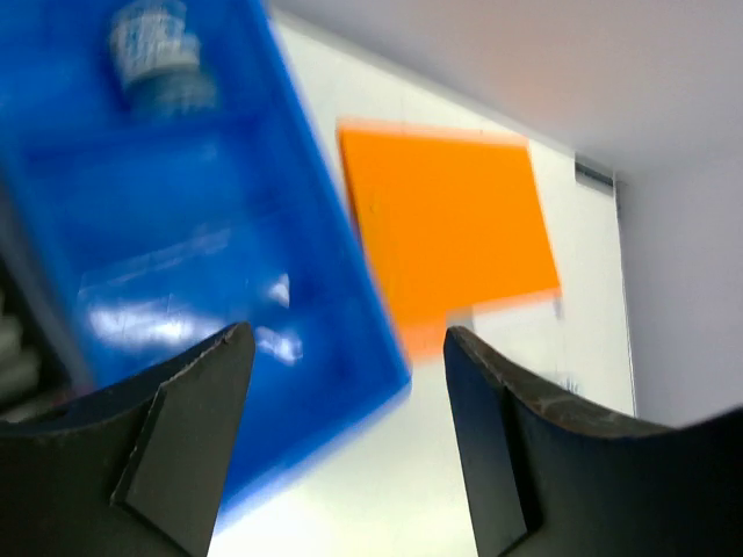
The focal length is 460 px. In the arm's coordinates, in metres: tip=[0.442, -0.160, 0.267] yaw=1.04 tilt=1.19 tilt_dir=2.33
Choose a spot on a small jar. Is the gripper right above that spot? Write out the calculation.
Small jar: pixel (157, 58)
Going straight down, the gripper lands at: (175, 360)
Error right in the image ≈ -0.043 m
Error up in the image ≈ 0.213 m
Image right, in the arm's axes = (cos(yaw), sin(yaw)) = (cos(1.04), sin(1.04)) = (0.506, 0.862)
Image up, in the arm's axes = (-sin(yaw), cos(yaw)) = (-0.862, 0.506)
Move = error right × image right + error up × image up = -0.043 × (0.506, 0.862) + 0.213 × (-0.862, 0.506) = (-0.205, 0.071) m
Goal = tip + move = (0.442, -0.160) + (-0.205, 0.071) = (0.237, -0.089) m
Distance to move = √((-0.205)² + 0.071²) = 0.217 m
Lined up (within 0.02 m)? 0.217 ≥ 0.02, so no
